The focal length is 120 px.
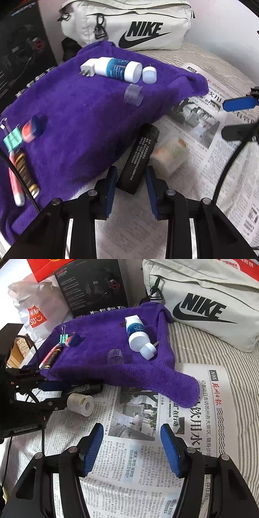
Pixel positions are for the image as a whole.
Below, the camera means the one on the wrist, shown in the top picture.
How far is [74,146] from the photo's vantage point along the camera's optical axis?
137mm

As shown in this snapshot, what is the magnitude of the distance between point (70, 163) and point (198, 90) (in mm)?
213

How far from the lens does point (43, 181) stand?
11.3cm

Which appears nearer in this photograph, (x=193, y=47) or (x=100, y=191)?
(x=100, y=191)

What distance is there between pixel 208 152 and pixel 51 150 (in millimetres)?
204

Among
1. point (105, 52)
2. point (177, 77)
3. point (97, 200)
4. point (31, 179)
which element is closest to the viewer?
point (97, 200)

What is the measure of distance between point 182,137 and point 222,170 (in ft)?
0.232

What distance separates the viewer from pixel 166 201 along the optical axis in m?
0.070

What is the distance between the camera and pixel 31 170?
0.387 ft

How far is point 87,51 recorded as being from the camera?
218mm

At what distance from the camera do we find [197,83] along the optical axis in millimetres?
161

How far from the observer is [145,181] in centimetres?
11.9

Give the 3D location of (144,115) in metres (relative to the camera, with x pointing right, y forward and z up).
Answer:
(0.015, 0.121, 0.014)

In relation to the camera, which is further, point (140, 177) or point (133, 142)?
point (133, 142)

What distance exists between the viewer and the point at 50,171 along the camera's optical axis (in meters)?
0.120

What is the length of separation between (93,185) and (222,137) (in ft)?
0.491

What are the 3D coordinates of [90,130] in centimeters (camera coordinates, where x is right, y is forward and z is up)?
(-4.9, 14.8, -0.1)
